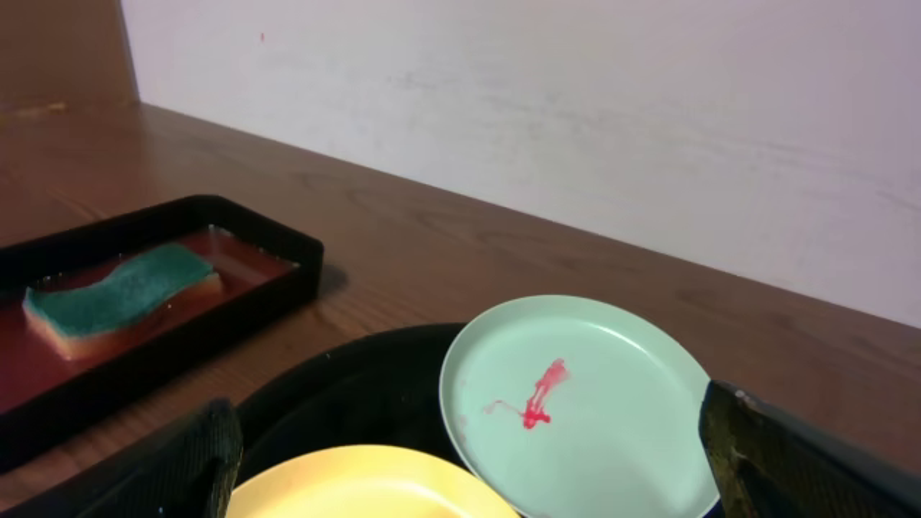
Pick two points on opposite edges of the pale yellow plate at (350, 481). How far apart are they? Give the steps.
Actual size ≈ 12.0 cm
Opposite edges: (248, 481), (481, 481)
Apparent size = 481 - 248 = 233 px
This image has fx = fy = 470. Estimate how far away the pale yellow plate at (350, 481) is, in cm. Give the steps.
Depth = focal length · actual size / apparent size = 470 · 12.0 / 233 = 24.2 cm
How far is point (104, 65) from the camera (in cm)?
86.8
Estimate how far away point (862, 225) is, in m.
0.493
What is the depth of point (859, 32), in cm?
43.4
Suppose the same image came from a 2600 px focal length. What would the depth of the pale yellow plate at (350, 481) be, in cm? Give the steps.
Depth = focal length · actual size / apparent size = 2600 · 12.0 / 233 = 133.9 cm
